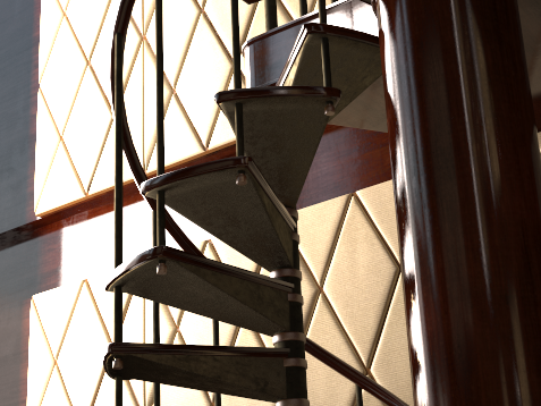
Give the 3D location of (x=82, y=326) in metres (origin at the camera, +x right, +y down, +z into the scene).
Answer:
(-0.69, 0.46, 3.82)

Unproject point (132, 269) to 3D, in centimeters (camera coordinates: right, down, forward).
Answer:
(-31, 15, 231)

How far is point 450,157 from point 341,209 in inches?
52.3

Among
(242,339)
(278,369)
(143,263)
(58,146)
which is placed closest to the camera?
(143,263)

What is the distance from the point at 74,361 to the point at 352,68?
184 cm

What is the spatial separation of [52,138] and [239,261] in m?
1.21

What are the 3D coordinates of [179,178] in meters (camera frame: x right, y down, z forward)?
(-0.20, -0.05, 2.28)

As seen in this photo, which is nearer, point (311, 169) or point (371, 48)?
point (371, 48)

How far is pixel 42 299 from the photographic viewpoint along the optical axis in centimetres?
400

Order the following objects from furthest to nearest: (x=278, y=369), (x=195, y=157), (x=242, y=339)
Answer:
(x=195, y=157) → (x=242, y=339) → (x=278, y=369)

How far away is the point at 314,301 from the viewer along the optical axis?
10.5ft

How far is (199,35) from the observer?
3884mm

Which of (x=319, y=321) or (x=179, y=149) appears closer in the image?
(x=319, y=321)

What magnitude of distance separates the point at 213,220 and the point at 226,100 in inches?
11.9

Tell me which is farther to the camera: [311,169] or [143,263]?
[311,169]

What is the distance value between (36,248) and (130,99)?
2.50 ft

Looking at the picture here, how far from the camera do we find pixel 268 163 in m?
2.49

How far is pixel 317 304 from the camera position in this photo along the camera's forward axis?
10.5 ft

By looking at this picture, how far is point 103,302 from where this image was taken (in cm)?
378

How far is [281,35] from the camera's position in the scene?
273 centimetres

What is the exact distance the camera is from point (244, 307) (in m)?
2.42

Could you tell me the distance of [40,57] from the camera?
14.6 ft

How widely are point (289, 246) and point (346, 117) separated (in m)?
0.51
